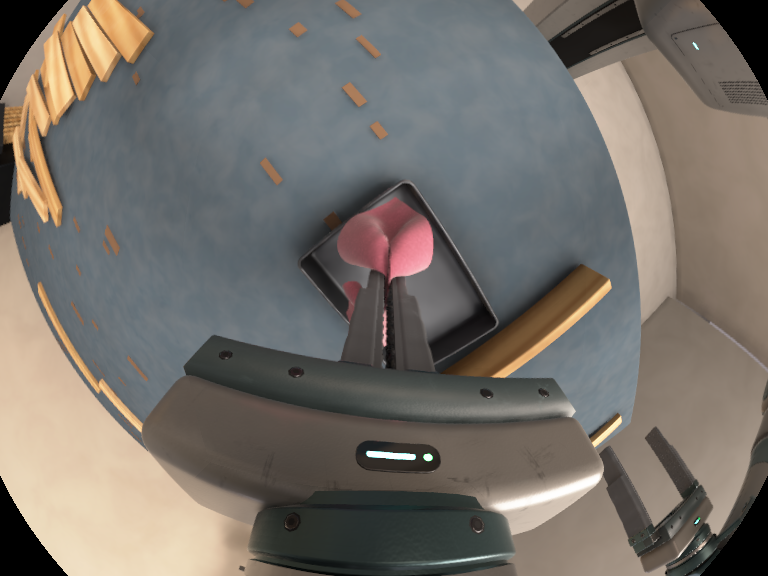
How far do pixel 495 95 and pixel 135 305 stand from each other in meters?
0.745

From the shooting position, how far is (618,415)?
1.619 ft

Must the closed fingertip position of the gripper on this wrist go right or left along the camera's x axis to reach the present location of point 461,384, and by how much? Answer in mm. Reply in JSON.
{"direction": "right", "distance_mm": 23}

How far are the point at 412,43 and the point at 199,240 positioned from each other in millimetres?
410

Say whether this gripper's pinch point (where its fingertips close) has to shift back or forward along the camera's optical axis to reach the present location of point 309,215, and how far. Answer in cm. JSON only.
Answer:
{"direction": "forward", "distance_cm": 10.3}

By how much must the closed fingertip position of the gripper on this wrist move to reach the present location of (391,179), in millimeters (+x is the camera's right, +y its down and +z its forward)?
(8, -128, 86)

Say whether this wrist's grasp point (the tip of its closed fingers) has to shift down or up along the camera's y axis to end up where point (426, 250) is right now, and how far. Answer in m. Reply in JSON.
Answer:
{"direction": "up", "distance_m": 0.025}

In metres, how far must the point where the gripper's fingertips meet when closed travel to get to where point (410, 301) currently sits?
0.058

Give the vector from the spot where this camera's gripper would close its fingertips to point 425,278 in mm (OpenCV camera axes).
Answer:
(54, -9, 131)

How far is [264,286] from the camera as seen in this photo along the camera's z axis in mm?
350

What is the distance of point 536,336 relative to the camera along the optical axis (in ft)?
1.018

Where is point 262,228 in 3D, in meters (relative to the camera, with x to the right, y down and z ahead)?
(-0.165, -0.081, 0.317)

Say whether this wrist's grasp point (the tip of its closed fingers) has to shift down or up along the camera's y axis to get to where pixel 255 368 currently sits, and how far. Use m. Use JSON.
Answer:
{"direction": "down", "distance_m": 0.027}

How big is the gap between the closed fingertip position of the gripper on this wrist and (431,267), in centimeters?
14.1

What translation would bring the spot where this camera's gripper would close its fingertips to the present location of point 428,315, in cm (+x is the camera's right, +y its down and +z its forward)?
(6.2, 4.3, 15.2)

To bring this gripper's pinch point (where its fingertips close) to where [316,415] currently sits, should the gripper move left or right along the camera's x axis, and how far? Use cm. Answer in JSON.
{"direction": "left", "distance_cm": 1.8}

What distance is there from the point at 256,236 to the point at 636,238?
76.14 inches

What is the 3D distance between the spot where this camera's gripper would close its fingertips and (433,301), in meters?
0.160

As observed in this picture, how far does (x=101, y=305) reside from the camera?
0.374m

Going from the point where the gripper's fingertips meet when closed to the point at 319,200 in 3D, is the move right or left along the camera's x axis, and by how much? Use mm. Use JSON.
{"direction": "left", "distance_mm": 82}
